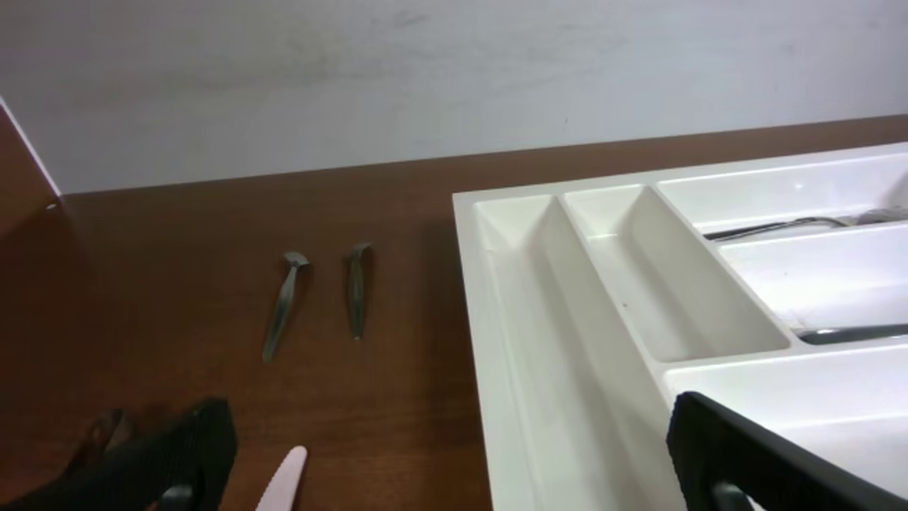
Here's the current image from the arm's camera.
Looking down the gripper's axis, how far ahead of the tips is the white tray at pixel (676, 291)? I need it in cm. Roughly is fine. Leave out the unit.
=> 24
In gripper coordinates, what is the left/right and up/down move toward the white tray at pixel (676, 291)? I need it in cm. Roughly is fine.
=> 17 to the right, 11 down
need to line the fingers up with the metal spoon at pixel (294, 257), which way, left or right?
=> left
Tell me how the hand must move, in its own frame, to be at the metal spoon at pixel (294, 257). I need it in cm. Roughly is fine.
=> 15 to the left, 12 down, 32 forward
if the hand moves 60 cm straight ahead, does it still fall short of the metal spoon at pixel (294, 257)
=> No
